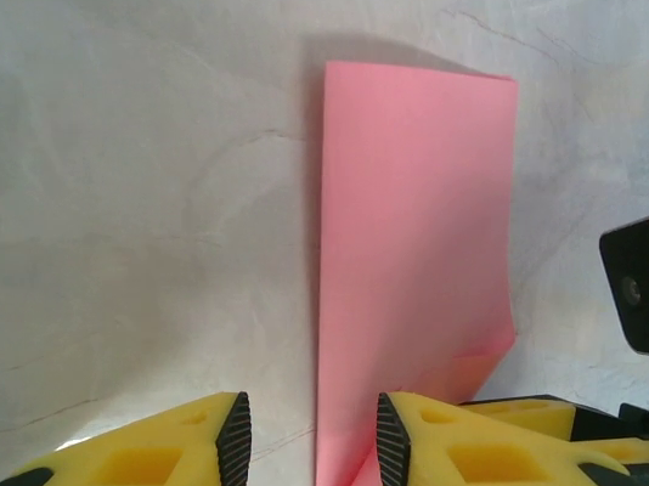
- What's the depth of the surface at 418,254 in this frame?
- 15.2 centimeters.
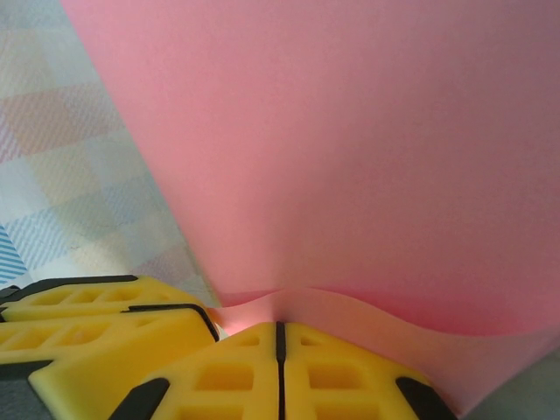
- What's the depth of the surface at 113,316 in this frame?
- 9.3 centimeters.
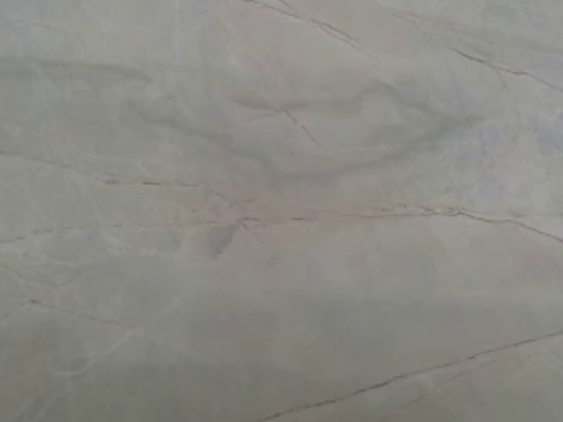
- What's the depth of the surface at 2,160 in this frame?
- 18.3 centimeters.
